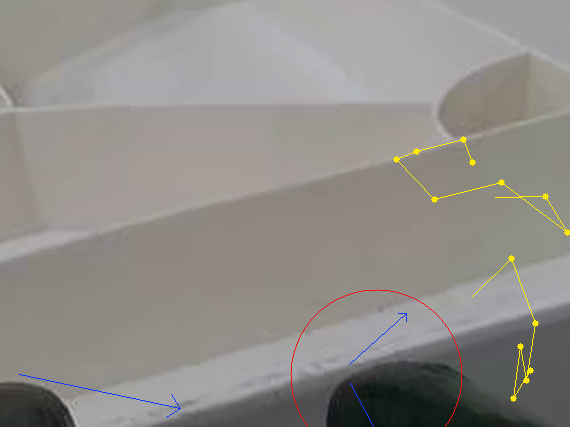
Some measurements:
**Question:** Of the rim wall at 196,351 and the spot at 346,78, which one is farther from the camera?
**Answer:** The spot at 346,78.

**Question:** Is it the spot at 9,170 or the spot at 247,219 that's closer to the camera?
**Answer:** The spot at 247,219.

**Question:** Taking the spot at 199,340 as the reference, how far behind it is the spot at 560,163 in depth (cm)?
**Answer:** 2.1 centimeters.

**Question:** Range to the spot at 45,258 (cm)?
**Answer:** 12.2 centimeters.

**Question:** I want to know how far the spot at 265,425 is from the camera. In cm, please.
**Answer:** 10.5 centimeters.

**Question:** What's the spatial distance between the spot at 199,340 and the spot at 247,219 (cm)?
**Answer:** 2.0 centimeters.

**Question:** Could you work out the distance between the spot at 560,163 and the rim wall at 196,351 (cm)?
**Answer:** 6.7 centimeters.

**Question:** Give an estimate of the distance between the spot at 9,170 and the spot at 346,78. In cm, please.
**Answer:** 10.9 centimeters.

